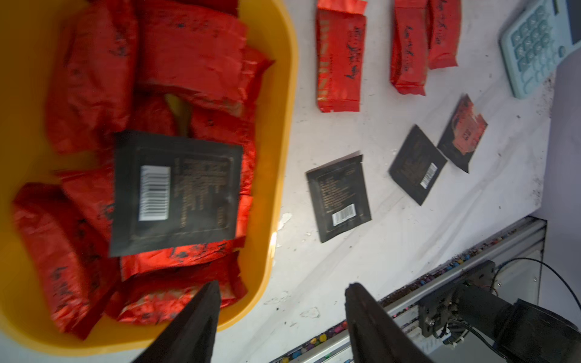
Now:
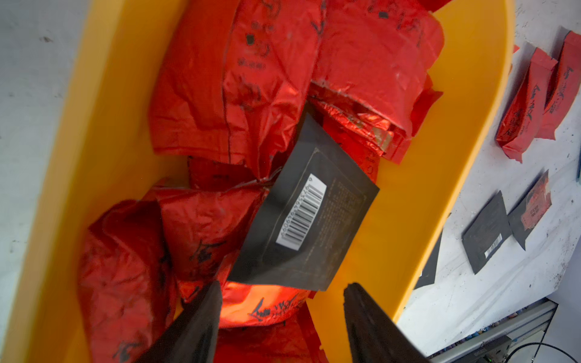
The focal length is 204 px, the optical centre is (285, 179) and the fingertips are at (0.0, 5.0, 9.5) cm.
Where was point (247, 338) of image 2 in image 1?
[178, 276]
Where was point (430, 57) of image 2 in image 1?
[236, 40]
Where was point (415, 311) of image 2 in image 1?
[365, 249]
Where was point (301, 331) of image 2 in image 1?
[224, 265]
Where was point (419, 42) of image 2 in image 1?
[217, 34]
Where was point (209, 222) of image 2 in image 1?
[101, 191]
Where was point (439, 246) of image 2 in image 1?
[364, 187]
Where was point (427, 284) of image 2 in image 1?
[364, 222]
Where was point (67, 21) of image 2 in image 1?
out of view
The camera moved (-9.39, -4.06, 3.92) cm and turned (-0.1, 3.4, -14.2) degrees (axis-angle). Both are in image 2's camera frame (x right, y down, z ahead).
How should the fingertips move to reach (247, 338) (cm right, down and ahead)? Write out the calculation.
Same point in image 1: (178, 276)
Lens distortion: small
With the camera's turn undone = (178, 276) rotated by (0.1, -3.4, 14.2) degrees = (141, 247)
Disparity in x = 141 − 247 = -106 px
Pixels from centre = 141 − 285 = -144 px
Depth = (focal length × move right − pixels from centre × move ahead) / disparity = (204 × (-9.39) − (-144) × 3.92) / (-106) = (-1915.56 − (-564.48)) / (-106) = -1351.08 / (-106) = 12.7 cm
Right of the camera ≈ -2.3 cm
Down from the camera ≈ 9.3 cm
From the fingertips = (right, down, depth) − fingertips = (-2.3, 9.3, 12.7) − (0.0, 5.0, 9.5) = (-2.3, 4.3, 3.2) cm
Would closing now pinch that exact spot? no
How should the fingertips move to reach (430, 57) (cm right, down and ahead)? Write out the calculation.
Same point in image 1: (236, 40)
Lens distortion: small
With the camera's turn undone = (236, 40) rotated by (0.1, -3.4, 14.2) degrees = (259, 29)
Disparity in x = 259 − 430 = -171 px
Pixels from centre = 259 − 285 = -26 px
Depth = (focal length × move right − pixels from centre × move ahead) / disparity = (204 × (-9.39) − (-26) × 3.92) / (-171) = (-1915.56 − (-101.92)) / (-171) = -1813.64 / (-171) = 10.6 cm
Right of the camera ≈ 7.5 cm
Down from the camera ≈ -5.9 cm
From the fingertips = (right, down, depth) − fingertips = (7.5, -5.9, 10.6) − (0.0, 5.0, 9.5) = (7.5, -10.9, 1.1) cm
Would closing now pinch that exact spot? no
